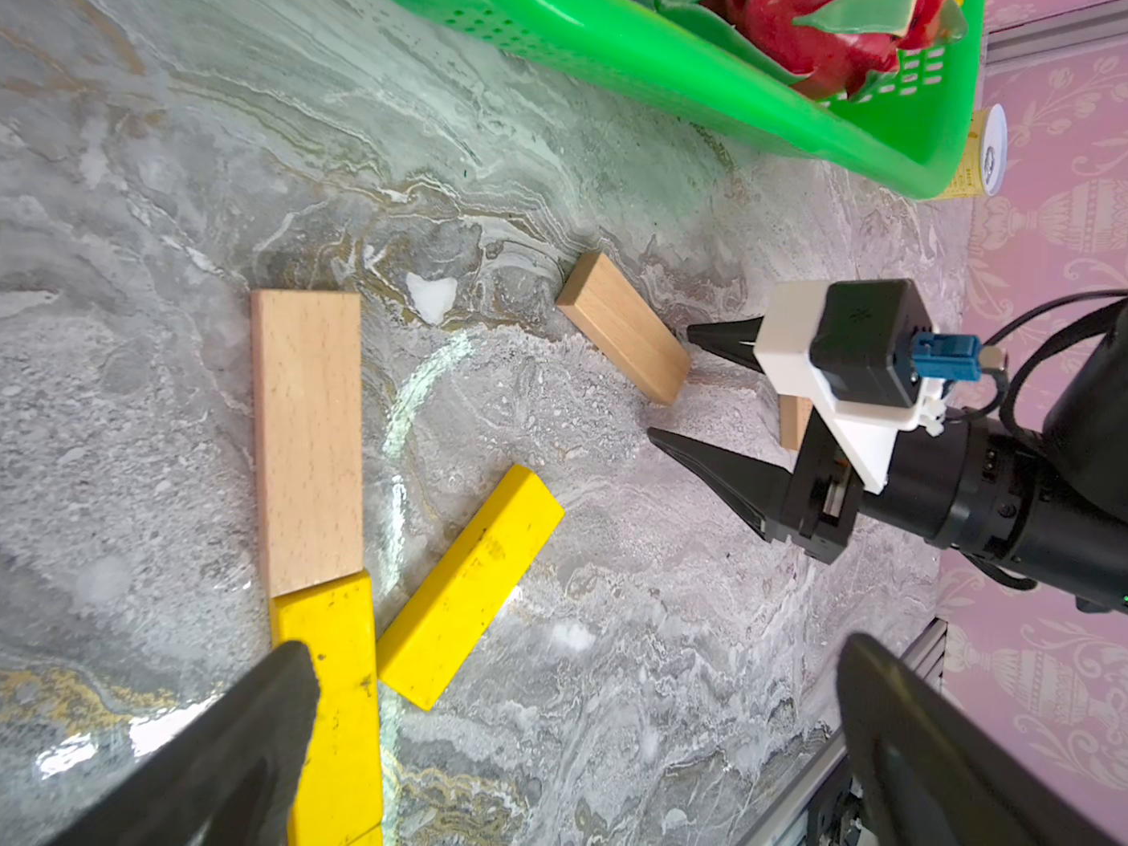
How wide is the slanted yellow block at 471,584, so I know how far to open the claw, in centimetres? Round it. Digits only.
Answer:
3
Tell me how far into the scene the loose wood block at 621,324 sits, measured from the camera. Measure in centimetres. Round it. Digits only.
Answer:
26
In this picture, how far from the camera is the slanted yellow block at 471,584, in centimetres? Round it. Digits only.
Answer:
22
